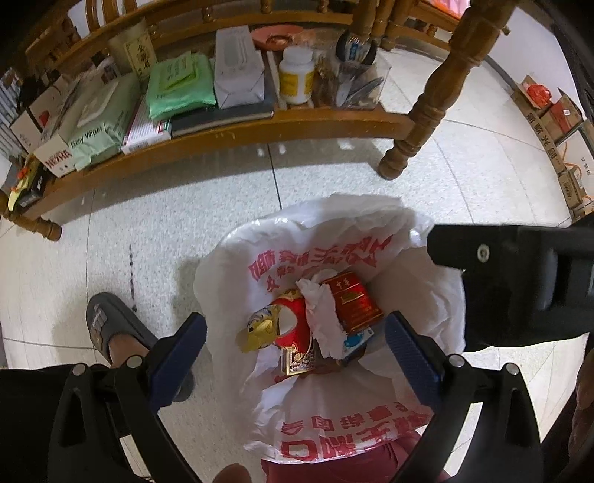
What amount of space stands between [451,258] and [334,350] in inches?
10.52

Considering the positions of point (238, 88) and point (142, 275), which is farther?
point (142, 275)

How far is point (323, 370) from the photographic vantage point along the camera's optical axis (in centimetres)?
32.3

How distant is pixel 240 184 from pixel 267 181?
56mm

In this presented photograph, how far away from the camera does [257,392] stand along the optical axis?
204 mm

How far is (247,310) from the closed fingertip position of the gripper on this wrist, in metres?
0.104

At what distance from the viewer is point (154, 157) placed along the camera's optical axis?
0.920ft

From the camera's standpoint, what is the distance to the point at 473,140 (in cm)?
56.5

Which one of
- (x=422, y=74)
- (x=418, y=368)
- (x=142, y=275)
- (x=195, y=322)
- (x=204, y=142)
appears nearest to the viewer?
(x=418, y=368)

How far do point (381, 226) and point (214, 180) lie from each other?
0.371 metres

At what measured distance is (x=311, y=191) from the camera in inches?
17.84

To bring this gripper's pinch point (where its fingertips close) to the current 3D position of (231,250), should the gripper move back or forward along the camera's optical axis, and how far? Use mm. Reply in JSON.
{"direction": "forward", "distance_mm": 57}

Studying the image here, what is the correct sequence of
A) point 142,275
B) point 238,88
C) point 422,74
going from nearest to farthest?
1. point 238,88
2. point 142,275
3. point 422,74

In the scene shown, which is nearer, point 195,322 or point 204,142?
point 195,322

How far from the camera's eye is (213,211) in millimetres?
429

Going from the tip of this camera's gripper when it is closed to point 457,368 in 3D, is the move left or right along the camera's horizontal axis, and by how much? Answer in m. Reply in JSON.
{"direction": "right", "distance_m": 0.058}

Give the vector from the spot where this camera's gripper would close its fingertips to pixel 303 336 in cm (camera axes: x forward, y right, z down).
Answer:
(16.6, 1.2, 8.3)

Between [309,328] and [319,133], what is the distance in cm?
28.6

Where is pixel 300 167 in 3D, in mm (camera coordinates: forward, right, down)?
(466, 11, -175)

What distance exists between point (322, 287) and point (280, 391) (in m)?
0.150

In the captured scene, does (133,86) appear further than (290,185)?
No

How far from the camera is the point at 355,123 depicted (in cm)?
30.3

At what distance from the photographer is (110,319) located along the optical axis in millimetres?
290

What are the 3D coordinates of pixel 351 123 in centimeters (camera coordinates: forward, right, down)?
(30.1, 8.5, -19.1)

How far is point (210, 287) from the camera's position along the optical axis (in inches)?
6.81

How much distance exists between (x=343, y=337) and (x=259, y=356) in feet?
0.425

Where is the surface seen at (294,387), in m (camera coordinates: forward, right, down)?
(0.281, 0.000, 0.195)
